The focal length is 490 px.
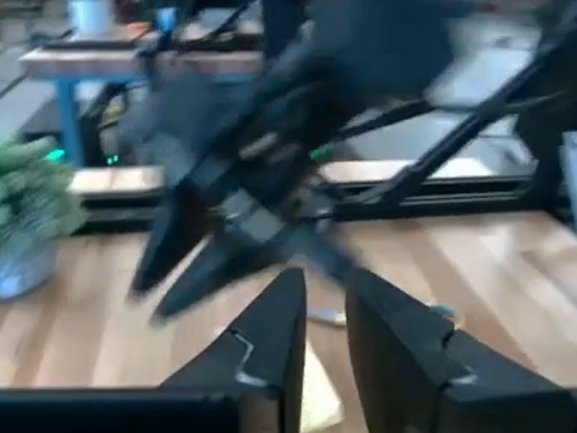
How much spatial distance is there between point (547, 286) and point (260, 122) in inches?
16.30

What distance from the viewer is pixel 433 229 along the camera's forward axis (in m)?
0.610

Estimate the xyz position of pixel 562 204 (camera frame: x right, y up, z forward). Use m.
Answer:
(0.370, 0.016, 0.649)

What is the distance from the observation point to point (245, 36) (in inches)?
65.89

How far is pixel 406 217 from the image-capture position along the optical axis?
634mm

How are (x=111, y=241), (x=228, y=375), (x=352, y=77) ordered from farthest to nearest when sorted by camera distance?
(x=111, y=241)
(x=352, y=77)
(x=228, y=375)

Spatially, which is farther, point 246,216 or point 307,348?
point 307,348

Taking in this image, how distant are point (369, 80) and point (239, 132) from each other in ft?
0.222

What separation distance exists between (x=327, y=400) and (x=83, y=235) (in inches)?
14.01

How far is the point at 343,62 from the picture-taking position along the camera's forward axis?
0.225m

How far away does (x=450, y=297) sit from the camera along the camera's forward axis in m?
0.491

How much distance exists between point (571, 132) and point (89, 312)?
0.596m

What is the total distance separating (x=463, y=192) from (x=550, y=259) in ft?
0.510

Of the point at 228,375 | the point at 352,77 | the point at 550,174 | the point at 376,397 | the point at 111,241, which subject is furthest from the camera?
the point at 550,174

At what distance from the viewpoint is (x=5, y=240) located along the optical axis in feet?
1.346

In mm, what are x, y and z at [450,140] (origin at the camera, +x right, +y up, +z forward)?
(199, 94, 595)

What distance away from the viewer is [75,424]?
35 millimetres

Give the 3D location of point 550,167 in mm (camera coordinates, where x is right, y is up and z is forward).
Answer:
(345, 65, 634)

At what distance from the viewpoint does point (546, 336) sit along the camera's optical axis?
0.444 metres

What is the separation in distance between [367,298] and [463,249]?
20.54 inches

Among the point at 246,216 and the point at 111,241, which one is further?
the point at 111,241

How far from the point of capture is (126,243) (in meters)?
0.556

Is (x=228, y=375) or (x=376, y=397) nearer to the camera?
(x=228, y=375)
